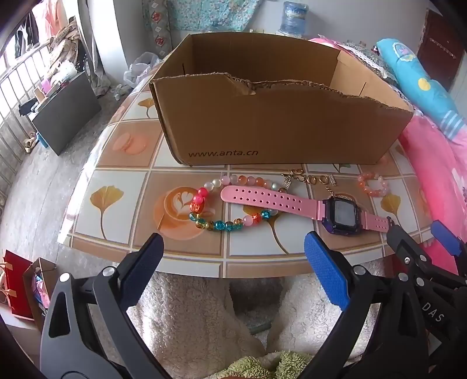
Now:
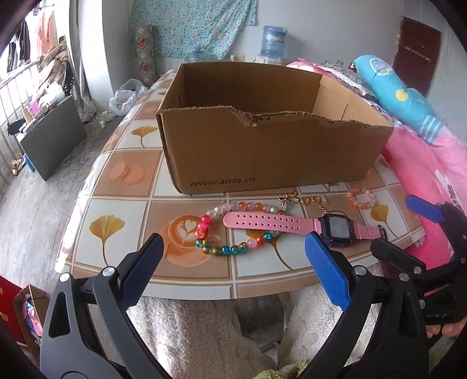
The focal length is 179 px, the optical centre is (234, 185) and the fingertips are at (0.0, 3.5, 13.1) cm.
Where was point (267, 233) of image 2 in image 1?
[265, 211]
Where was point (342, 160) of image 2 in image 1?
[355, 140]
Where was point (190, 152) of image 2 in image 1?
[186, 121]
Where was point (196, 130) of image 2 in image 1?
[190, 97]
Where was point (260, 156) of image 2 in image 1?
[262, 128]
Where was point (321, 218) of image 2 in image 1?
[326, 201]
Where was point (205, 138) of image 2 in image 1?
[200, 106]
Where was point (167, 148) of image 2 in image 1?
[163, 118]
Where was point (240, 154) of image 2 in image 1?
[240, 125]
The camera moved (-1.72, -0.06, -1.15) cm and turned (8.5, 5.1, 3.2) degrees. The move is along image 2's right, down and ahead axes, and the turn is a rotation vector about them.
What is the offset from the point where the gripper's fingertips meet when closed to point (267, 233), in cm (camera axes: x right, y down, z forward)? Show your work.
In image 1: (265, 211)
Lens distortion: small
Without the rotation = (265, 211) rotated by (-8.5, -5.1, -3.2) degrees = (252, 237)
Shift in x = 252 − 267 = -15 px
Pixels from centre = 252 − 234 = 18 px
Depth = (focal length × move right − pixels from centre × move ahead) ÷ shift = (179 × (-1.72) − 18 × (-1.15)) ÷ (-15) = (-307.88 − (-20.7)) ÷ (-15) = -287.18 ÷ (-15) = 19.1 cm
Right of the camera ≈ 3.6 cm
Down from the camera ≈ 5.3 cm
Offset = (right, down, depth) − fingertips = (3.6, 5.3, 19.1) − (0.0, 3.5, 13.1) = (3.6, 1.8, 6.0) cm
Would the fingertips close on that exact spot? no
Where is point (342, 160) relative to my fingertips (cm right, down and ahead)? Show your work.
In image 1: (355, 140)
Lens distortion: too large to triangulate
Estimated depth ≈ 20.6 cm
Right of the camera ≈ 14.4 cm
Down from the camera ≈ -3.3 cm
Offset = (right, down, depth) − fingertips = (14.4, -3.3, 20.6) − (0.0, 3.5, 13.1) = (14.4, -6.8, 7.5) cm
Would the fingertips close on that exact spot? no
